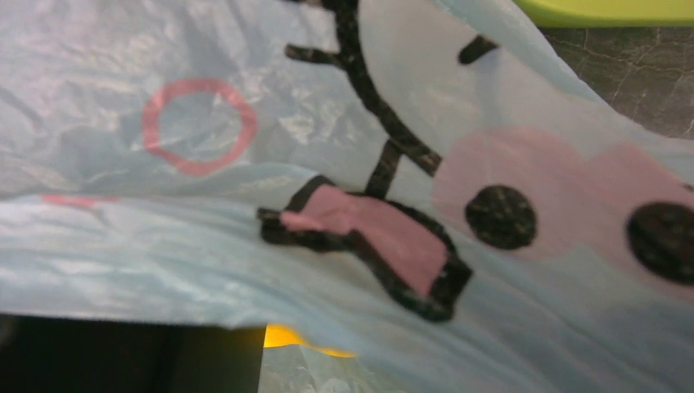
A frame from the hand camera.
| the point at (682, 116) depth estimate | 16.2 centimetres |
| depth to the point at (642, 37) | 16.1 centimetres |
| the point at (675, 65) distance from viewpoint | 16.0 centimetres |
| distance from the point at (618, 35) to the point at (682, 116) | 4.8 centimetres |
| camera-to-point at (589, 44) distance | 16.4 centimetres |
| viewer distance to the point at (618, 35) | 16.2 centimetres |
